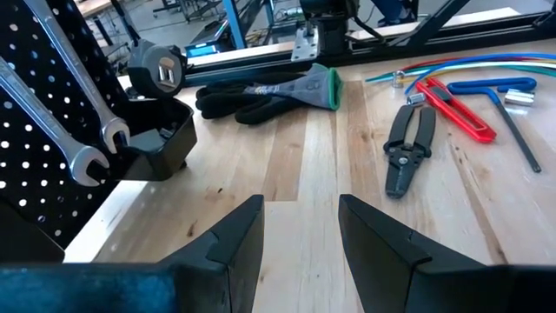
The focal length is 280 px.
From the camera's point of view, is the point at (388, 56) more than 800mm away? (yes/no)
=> no
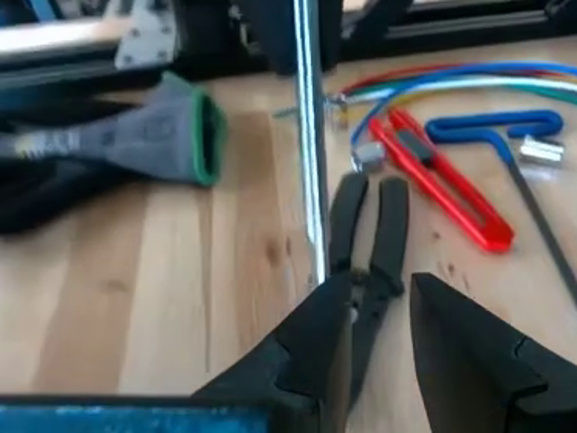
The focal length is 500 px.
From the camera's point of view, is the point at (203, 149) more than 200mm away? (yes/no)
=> yes
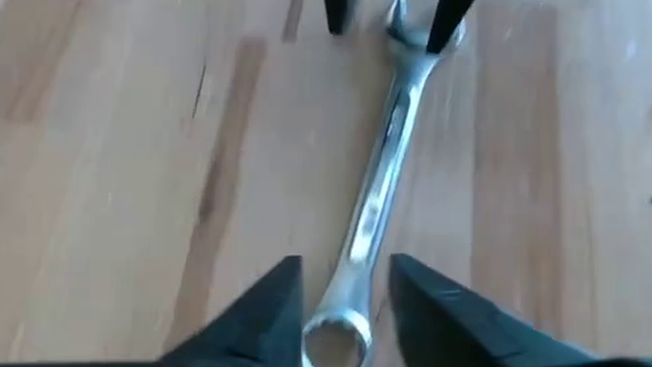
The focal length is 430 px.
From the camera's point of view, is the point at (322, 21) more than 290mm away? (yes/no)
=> no
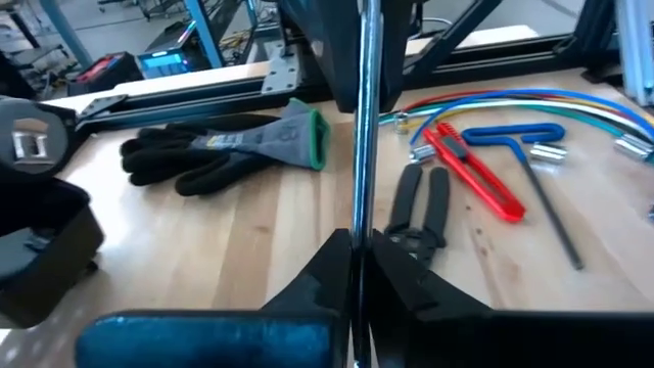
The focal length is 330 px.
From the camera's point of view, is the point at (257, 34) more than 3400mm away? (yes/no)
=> no
